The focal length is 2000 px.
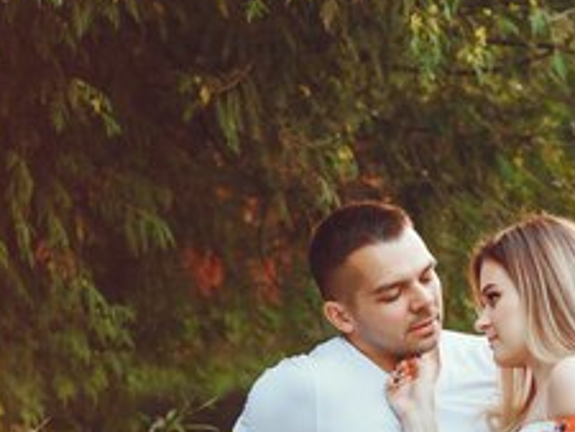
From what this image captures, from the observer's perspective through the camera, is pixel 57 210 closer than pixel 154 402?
Yes

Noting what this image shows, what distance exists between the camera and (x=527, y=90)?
8.91 metres

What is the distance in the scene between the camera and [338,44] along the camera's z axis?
26.6 ft

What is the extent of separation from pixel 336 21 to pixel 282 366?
3.12m

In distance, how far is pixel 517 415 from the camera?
479 cm

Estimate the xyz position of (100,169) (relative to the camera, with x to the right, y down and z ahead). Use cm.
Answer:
(-78, -19, 853)

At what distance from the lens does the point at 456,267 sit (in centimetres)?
926

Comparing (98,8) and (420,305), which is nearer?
(420,305)

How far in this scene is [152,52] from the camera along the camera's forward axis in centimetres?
848

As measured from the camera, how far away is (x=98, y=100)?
7.66m

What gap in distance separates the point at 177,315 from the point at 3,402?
1023 millimetres

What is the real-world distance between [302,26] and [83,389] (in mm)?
2187

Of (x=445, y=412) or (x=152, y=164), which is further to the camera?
(x=152, y=164)

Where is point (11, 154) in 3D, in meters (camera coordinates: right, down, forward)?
(-1.09, -0.24, 8.12)

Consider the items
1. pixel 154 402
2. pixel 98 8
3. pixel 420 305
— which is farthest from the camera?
pixel 154 402

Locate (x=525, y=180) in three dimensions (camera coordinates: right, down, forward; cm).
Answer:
(110, -17, 929)

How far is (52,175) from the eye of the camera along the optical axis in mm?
8361

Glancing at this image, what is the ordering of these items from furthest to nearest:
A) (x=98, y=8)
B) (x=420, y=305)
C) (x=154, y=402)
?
1. (x=154, y=402)
2. (x=98, y=8)
3. (x=420, y=305)

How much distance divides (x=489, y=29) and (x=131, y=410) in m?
2.65

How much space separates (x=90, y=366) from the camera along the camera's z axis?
903cm

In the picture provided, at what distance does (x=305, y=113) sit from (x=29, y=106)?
116 centimetres

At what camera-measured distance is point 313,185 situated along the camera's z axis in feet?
28.2

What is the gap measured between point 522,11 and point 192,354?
2.43 meters
